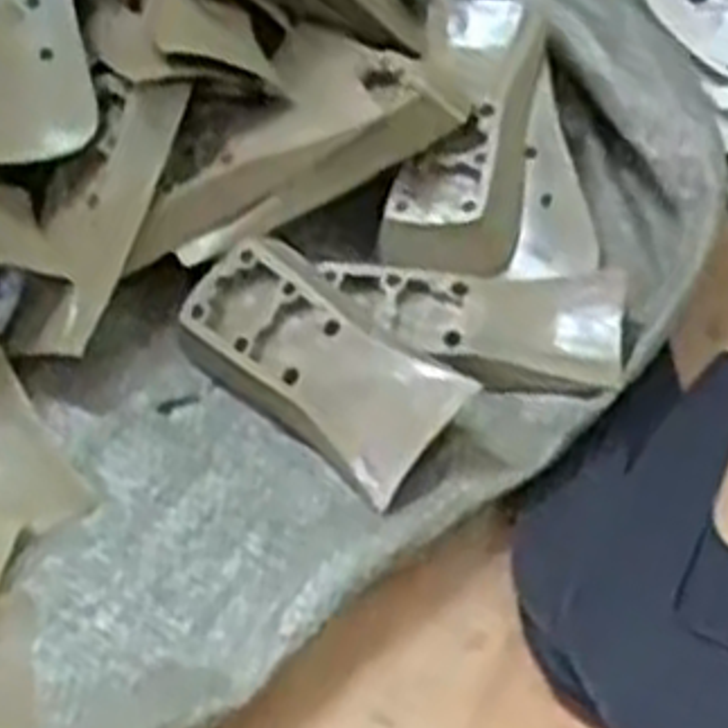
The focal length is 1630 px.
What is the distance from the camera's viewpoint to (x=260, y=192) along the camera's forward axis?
1.674 feet

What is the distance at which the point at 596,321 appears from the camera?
1.575ft

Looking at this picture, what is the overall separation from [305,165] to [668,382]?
0.131m

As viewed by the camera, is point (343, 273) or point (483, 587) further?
point (343, 273)

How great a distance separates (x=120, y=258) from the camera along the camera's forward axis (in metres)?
0.503

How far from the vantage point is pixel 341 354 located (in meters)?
0.471

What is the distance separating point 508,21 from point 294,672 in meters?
0.229

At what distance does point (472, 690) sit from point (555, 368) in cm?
9.9

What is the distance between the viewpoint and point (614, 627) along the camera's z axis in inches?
16.96

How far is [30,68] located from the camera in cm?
51.7

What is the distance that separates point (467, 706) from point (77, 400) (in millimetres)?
153

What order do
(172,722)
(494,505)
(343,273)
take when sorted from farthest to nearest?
(343,273)
(494,505)
(172,722)

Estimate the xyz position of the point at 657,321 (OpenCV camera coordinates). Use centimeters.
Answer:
(9.0, -1.3, 50.0)

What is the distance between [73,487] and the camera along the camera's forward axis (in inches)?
18.63

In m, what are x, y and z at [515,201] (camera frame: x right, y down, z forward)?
(0.047, -0.051, 0.508)

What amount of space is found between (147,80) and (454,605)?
19.0 cm

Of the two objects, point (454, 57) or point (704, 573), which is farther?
point (454, 57)

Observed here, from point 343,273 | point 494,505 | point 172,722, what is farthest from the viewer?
point 343,273

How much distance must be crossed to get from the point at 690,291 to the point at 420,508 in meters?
0.121

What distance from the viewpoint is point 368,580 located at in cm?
43.4

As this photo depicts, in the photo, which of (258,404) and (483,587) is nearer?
(483,587)

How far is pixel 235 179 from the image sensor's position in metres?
0.508

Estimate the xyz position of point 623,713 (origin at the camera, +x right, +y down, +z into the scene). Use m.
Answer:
(0.066, 0.088, 0.417)
